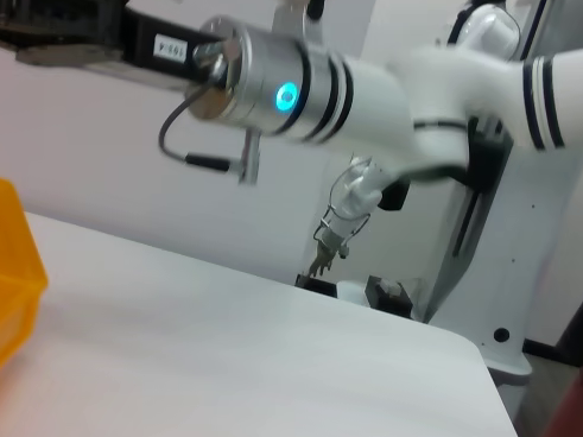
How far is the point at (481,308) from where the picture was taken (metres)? 2.077 m
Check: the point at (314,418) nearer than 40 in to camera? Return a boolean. true
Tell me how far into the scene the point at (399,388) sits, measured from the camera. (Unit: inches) 23.9 in
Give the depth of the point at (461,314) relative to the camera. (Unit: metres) 2.088 m
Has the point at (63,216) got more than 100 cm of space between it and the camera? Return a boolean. false
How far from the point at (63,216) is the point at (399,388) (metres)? 0.419 m
